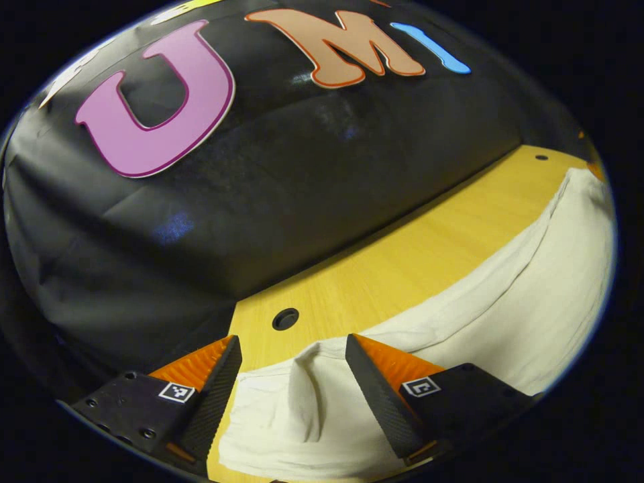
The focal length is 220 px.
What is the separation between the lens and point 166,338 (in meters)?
0.361

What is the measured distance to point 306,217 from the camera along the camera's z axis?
0.368m

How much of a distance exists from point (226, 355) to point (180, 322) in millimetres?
394

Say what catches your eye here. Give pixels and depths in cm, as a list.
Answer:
- yellow wood-grain tabletop (401,261): 33.3 cm

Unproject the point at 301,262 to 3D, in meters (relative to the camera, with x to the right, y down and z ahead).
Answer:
(-0.040, 0.047, 0.417)

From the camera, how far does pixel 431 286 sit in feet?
0.850

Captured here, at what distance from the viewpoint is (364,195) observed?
376mm

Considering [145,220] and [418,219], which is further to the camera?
[418,219]

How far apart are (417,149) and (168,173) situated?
0.446 meters

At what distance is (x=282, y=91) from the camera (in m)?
0.248

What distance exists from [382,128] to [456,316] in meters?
0.340

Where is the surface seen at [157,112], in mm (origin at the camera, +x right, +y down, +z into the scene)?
(-243, -237, 201)

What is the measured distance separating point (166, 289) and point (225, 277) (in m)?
0.133

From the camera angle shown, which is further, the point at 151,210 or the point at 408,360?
the point at 151,210

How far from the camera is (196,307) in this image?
0.383 m

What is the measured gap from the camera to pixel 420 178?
0.390 metres

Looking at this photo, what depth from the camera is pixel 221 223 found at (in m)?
0.328

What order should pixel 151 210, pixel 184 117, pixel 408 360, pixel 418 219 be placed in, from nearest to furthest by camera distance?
pixel 408 360, pixel 184 117, pixel 151 210, pixel 418 219
